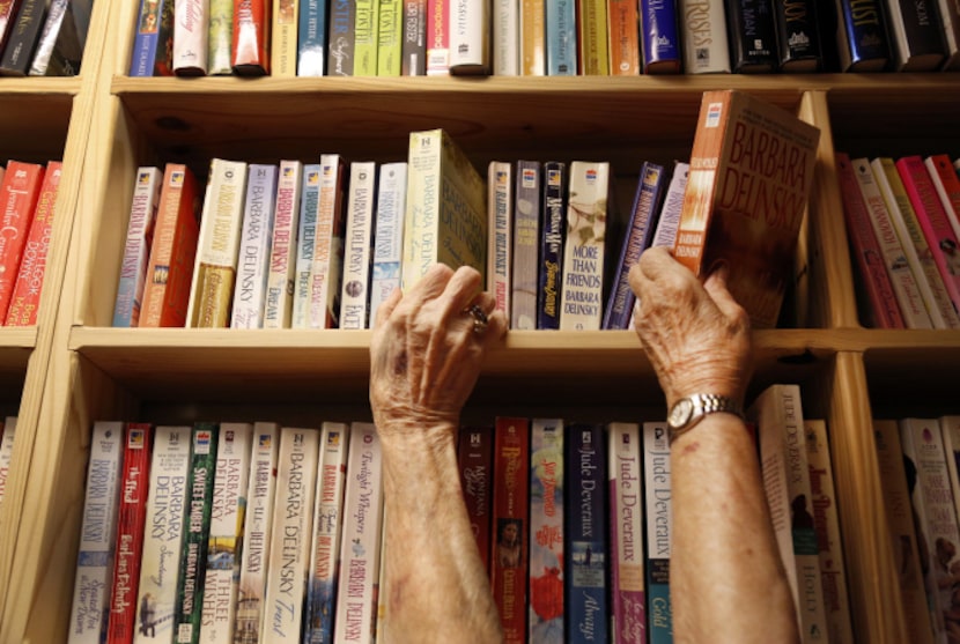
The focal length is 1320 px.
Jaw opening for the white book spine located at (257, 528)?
The white book spine located at (257, 528): about 18 mm.

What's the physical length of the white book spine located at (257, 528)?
162 mm end to end.

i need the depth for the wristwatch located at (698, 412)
About 939 mm from the camera.

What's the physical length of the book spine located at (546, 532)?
I'd say 169 mm.

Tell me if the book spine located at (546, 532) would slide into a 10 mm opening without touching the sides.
No

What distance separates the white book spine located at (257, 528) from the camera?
The depth is 1000 mm.

